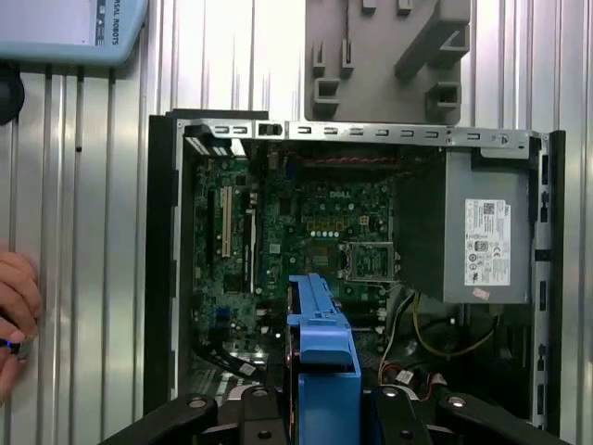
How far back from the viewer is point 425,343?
47.8 cm

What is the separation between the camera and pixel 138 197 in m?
0.474

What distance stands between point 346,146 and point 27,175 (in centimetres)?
41.6

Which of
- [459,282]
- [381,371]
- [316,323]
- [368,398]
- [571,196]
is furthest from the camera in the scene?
[571,196]

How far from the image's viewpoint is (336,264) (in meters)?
0.467

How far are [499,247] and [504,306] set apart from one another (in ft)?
0.229

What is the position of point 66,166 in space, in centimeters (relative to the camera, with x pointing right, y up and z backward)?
(-29.5, 7.9, -46.9)

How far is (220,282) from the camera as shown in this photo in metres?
0.460

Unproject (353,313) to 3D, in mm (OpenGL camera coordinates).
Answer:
(74, -109, -465)

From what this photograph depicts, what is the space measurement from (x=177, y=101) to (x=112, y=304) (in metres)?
0.276

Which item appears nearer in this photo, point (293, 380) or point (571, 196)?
point (293, 380)

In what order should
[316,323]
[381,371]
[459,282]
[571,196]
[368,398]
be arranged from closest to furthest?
[368,398] < [316,323] < [459,282] < [381,371] < [571,196]

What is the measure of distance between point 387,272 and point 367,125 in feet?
0.672

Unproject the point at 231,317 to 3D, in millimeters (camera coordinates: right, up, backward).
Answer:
(-80, -112, -459)

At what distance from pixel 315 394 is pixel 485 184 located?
0.281m

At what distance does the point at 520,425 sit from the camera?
0.101 m

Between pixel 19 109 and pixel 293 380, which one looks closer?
pixel 293 380

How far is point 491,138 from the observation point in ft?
1.047

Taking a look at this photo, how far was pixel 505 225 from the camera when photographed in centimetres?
33.2

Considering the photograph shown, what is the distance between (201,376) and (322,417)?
1.141 ft

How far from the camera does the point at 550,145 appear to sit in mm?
324

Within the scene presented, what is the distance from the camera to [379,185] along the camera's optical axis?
47.2 centimetres

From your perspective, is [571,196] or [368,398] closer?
[368,398]
